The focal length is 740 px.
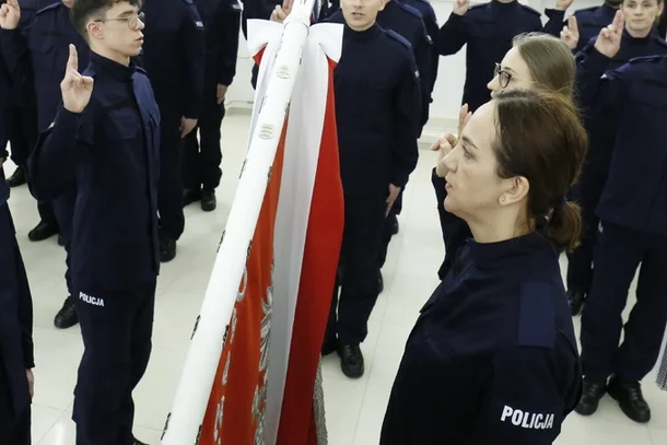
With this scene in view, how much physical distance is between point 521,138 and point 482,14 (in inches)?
170

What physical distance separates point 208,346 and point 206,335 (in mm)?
18

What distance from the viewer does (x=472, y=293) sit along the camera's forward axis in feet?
5.32

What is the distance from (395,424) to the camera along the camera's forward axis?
1.71 metres

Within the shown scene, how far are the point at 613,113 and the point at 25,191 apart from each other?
399 cm

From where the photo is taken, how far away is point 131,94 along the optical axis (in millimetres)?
2449

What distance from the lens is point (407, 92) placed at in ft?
11.5

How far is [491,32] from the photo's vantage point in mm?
5604

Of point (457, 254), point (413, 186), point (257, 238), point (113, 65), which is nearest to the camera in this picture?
point (257, 238)

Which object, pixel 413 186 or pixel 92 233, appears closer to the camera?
pixel 92 233

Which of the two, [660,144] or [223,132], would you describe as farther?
[223,132]

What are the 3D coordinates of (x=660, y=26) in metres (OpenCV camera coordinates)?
(2.48, -1.50, 5.97)

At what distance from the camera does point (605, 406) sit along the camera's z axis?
3452mm

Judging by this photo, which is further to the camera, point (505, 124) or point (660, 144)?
point (660, 144)

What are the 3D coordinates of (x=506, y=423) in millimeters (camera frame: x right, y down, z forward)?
(330, 388, 1490)

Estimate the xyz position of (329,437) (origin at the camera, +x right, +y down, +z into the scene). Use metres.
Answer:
(-0.02, 0.86, 3.02)

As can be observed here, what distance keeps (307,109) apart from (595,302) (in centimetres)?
200

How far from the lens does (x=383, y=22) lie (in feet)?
16.4

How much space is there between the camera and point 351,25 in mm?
3601

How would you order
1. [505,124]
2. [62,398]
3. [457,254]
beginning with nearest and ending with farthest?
[505,124]
[457,254]
[62,398]

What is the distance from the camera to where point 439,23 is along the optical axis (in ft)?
22.5

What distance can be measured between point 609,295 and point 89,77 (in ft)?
7.64

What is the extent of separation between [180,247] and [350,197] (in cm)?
155
